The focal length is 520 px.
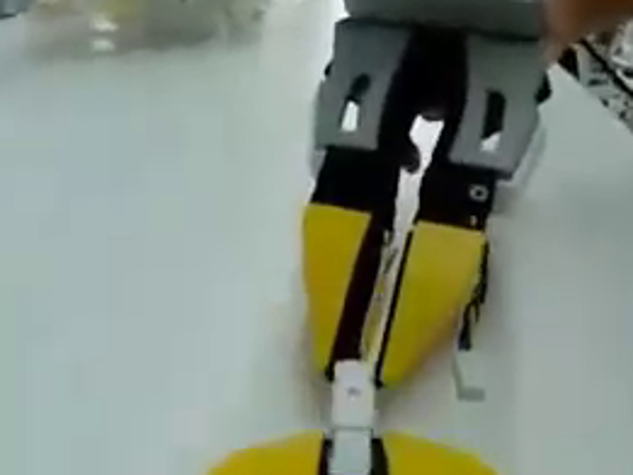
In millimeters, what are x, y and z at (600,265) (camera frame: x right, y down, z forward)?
(142, 16, 229)

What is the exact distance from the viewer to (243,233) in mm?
243

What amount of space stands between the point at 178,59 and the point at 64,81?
0.472 feet

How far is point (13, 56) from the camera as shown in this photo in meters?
0.608

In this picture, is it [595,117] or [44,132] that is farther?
[595,117]

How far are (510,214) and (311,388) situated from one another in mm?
168

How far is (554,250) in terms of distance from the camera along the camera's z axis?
0.787 ft

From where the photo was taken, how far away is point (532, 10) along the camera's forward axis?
0.156m

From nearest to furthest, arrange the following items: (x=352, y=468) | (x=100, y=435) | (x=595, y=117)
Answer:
(x=352, y=468)
(x=100, y=435)
(x=595, y=117)

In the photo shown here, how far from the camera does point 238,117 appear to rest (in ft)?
1.283

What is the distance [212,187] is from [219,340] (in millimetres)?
123

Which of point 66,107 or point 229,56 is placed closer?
point 66,107

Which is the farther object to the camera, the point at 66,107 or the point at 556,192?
the point at 66,107

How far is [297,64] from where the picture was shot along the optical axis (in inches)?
22.28

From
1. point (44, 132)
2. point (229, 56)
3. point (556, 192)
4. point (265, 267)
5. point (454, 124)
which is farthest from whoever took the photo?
point (229, 56)

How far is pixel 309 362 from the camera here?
172mm

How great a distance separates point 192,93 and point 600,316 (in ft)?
1.245

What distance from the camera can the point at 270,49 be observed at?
2.105 ft

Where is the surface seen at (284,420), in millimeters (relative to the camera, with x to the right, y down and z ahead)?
(-10, 56, 150)

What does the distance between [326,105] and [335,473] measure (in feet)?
0.396

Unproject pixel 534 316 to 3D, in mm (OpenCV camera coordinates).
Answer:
(89, 34, 196)

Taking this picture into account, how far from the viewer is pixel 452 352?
177 mm

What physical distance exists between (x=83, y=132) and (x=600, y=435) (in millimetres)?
371
